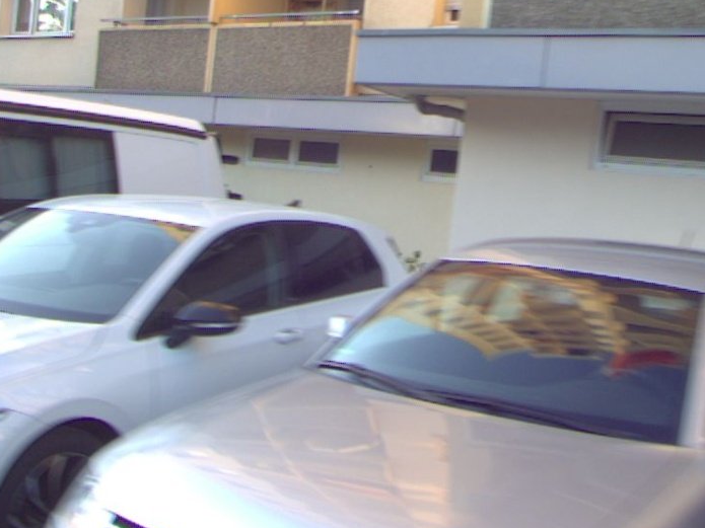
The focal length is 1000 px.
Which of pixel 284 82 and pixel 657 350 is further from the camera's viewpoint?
pixel 284 82

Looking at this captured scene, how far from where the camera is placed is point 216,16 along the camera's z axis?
16152 mm

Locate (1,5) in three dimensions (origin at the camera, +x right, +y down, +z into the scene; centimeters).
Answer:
(-701, -497, 2042)

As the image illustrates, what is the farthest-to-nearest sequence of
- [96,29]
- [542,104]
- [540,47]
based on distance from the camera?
1. [96,29]
2. [542,104]
3. [540,47]

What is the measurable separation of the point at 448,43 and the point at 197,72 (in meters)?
8.66

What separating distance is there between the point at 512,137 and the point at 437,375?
4.99 metres

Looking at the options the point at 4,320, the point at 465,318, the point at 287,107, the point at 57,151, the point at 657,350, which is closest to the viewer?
the point at 4,320

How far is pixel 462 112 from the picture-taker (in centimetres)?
1046

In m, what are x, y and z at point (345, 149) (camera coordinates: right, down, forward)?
(-0.09, -1.66, 15.06)

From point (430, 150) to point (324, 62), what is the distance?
2088 mm

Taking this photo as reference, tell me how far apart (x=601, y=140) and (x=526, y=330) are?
176 inches

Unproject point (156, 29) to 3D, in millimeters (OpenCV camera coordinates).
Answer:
(-3271, -3790, 17039)

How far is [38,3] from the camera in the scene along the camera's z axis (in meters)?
20.2

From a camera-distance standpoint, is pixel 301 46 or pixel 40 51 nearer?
pixel 301 46

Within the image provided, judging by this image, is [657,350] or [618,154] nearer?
[657,350]

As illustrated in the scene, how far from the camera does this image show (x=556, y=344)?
4.42 metres

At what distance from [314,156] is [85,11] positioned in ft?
17.2

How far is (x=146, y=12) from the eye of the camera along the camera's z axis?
1855 centimetres

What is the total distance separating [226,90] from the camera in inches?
629

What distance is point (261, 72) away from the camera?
15.6 metres

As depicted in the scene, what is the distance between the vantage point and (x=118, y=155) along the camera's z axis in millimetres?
6961

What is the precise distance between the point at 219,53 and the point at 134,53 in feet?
6.67

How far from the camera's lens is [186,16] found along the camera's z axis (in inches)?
758
